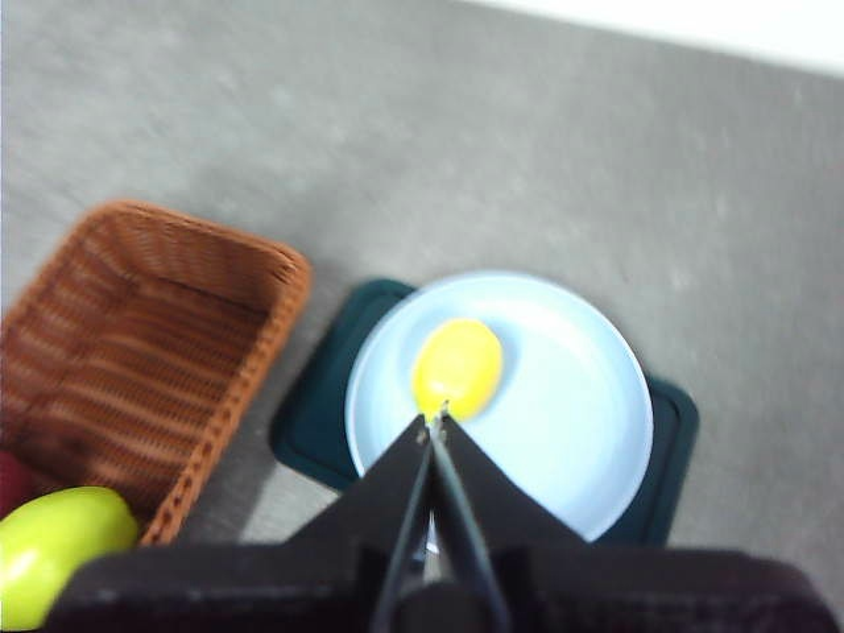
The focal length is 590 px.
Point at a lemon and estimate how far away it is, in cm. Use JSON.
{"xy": [456, 367], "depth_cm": 37.8}
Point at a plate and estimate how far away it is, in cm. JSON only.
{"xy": [582, 409], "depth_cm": 40.7}
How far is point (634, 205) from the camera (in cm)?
50.5
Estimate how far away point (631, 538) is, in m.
0.371
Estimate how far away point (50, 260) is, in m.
0.434
